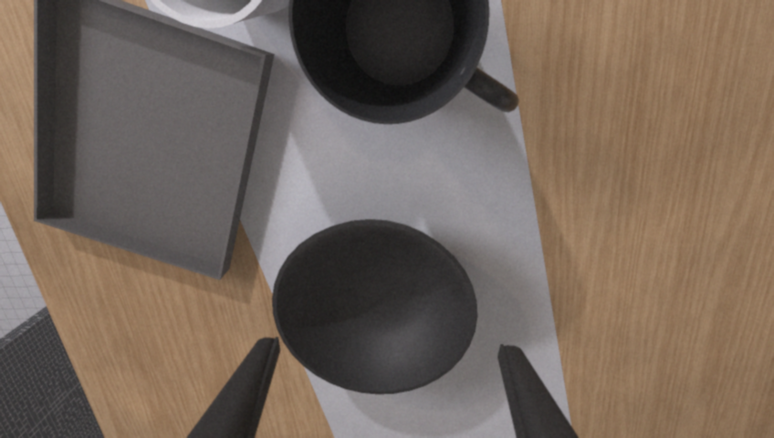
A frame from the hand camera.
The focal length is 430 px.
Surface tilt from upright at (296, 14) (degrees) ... 3°
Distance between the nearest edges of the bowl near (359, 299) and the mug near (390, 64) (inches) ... 2.7 inches
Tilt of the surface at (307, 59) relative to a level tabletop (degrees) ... 88°
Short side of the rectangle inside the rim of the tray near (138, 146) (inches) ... 5.2 inches
